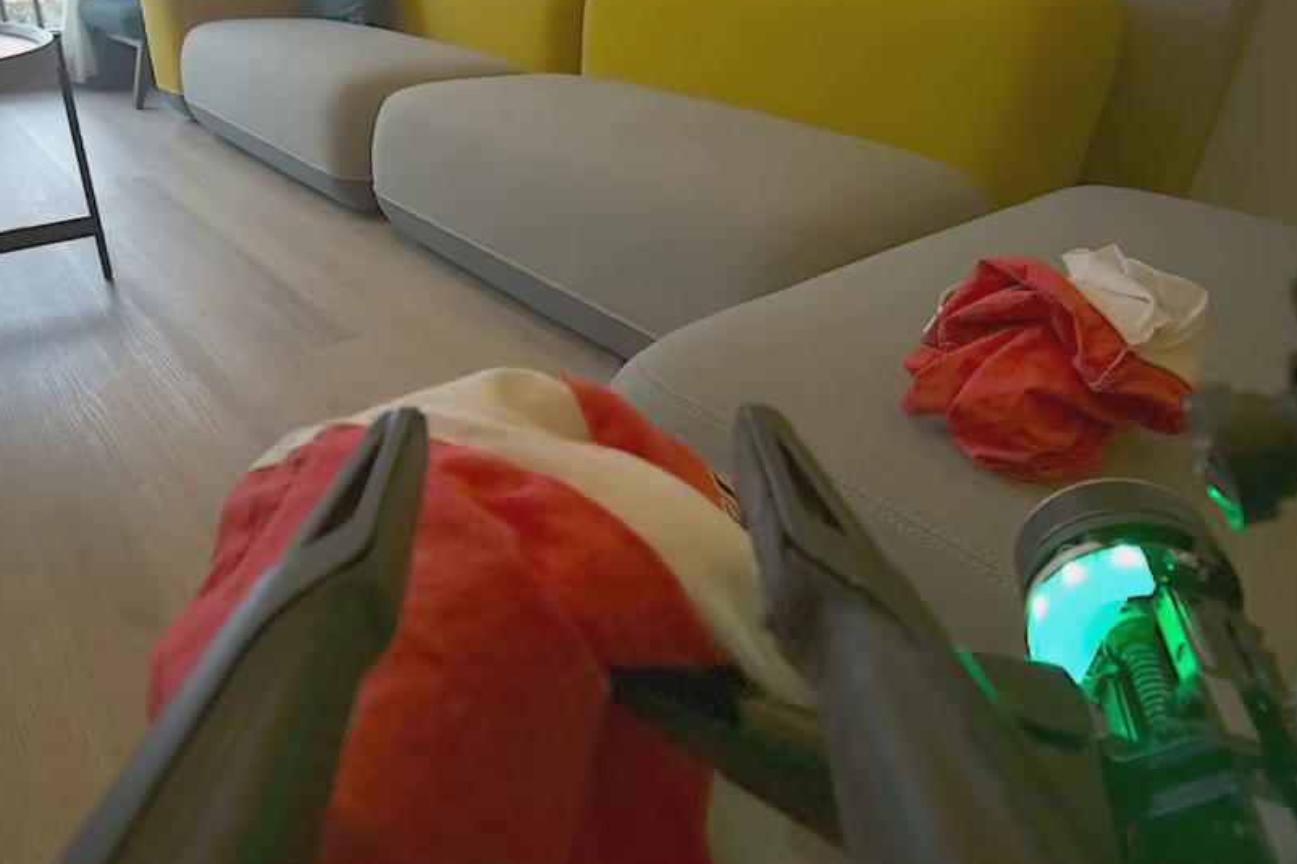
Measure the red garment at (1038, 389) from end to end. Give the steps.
True span ≈ 13.3 cm
Edges: (941, 304), (1104, 446)
Span in the image = √((1104 - 941)² + (446 - 304)²) = 216 px
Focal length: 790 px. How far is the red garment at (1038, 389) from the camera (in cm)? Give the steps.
Distance = focal length × true span / span in the image = 790 × 13.3 / 216 = 48.6 cm
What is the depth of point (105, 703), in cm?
71.5
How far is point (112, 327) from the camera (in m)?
1.322
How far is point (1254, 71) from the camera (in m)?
1.355
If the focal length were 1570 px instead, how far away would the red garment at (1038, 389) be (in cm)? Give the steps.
Distance = focal length × true span / span in the image = 1570 × 13.3 / 216 = 96.7 cm
